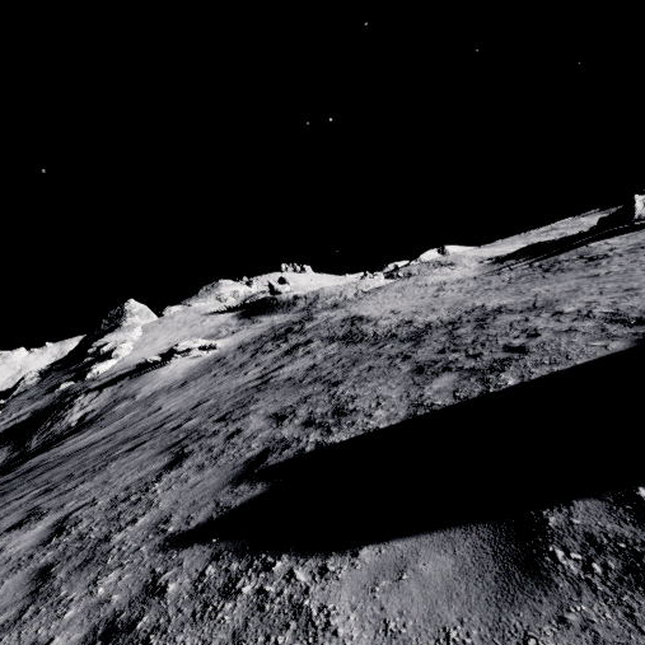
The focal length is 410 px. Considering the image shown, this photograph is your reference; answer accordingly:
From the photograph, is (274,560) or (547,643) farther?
(274,560)

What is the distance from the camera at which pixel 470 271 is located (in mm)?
40705

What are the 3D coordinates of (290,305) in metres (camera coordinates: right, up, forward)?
(-4.89, 2.40, 63.16)

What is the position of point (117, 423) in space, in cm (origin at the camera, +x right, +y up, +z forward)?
(-1017, -504, 2027)

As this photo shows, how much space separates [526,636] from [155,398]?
961 inches

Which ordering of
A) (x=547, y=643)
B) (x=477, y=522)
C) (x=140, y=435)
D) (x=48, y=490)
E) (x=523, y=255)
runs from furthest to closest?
(x=523, y=255)
(x=140, y=435)
(x=48, y=490)
(x=477, y=522)
(x=547, y=643)

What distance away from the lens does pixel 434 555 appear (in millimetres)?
2785

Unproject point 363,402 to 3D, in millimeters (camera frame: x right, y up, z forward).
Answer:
(761, -1512, 7527)

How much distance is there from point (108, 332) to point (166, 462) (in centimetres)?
7762

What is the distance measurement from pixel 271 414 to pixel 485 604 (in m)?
7.24

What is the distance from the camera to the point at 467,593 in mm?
2363

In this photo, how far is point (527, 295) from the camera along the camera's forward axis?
1645 centimetres

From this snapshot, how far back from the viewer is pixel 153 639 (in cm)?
294

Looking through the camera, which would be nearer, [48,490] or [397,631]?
[397,631]

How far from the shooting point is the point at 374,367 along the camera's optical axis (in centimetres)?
1087

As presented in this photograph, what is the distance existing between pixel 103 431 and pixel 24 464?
3.43m

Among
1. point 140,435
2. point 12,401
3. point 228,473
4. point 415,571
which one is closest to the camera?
point 415,571

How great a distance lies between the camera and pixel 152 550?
14.4 feet

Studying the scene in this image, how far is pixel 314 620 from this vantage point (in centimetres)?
258

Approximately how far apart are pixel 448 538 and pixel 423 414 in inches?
115

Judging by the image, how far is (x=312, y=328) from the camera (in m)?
30.1

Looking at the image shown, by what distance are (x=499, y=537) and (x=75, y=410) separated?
3446cm

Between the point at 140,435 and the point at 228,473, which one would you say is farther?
the point at 140,435
